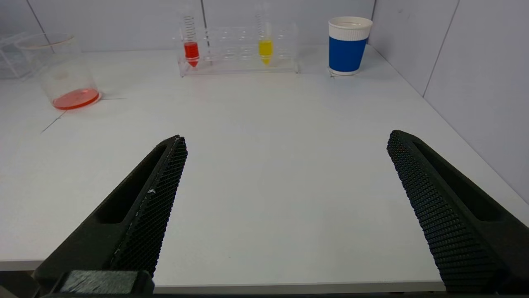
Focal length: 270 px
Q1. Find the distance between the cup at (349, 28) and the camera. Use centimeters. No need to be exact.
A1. 46

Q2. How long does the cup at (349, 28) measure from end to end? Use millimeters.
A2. 111

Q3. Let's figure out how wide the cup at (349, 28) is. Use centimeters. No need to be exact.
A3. 6

